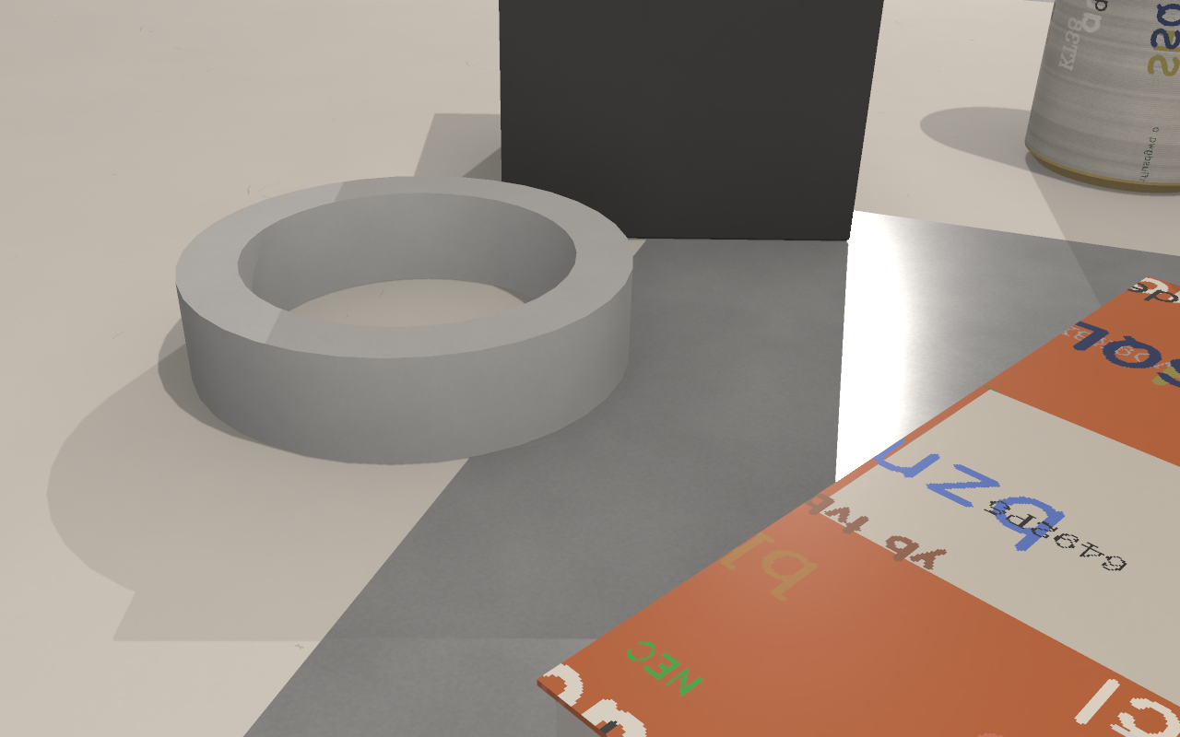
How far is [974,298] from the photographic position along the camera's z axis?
30.0 centimetres

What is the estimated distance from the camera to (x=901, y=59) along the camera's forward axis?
529 mm

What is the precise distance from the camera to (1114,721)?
0.450 feet

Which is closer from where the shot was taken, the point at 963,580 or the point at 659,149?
the point at 963,580

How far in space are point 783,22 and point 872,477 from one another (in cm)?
16.2

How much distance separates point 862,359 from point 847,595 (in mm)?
121

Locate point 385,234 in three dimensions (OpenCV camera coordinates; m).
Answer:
(-0.053, -0.035, 0.295)

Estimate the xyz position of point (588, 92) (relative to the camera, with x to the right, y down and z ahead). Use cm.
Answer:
(0.0, -7.5, 30.9)

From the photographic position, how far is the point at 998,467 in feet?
0.607

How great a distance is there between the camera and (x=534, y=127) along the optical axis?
0.313 meters

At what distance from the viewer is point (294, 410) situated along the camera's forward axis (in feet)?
0.732

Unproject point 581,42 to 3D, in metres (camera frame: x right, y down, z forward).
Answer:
(-0.002, -0.087, 0.302)

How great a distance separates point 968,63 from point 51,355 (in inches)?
16.64

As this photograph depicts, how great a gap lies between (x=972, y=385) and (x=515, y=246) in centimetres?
11.7

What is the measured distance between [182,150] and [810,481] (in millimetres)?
267

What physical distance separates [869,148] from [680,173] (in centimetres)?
12.0

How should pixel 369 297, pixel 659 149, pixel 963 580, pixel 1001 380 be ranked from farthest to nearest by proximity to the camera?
pixel 659 149, pixel 369 297, pixel 1001 380, pixel 963 580

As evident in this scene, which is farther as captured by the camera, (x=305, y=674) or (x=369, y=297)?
(x=369, y=297)

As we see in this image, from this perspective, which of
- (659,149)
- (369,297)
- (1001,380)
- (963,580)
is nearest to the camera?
(963,580)

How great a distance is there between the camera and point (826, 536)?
0.168 meters

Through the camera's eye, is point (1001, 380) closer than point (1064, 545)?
No

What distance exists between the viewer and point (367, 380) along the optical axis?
21.7cm

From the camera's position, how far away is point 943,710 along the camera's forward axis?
0.138 m
